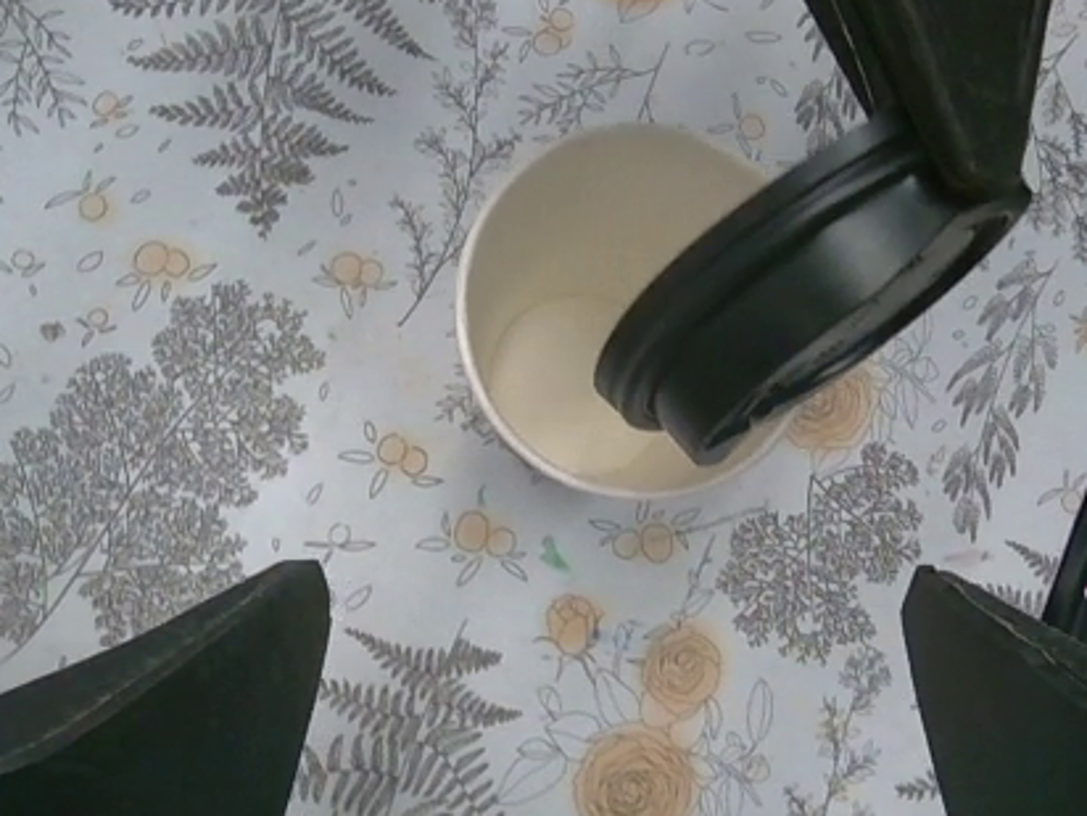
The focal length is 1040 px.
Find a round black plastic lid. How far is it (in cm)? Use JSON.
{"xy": [848, 246], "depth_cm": 15.6}
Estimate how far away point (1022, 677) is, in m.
0.108
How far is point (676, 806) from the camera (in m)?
0.339
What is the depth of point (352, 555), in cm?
32.7
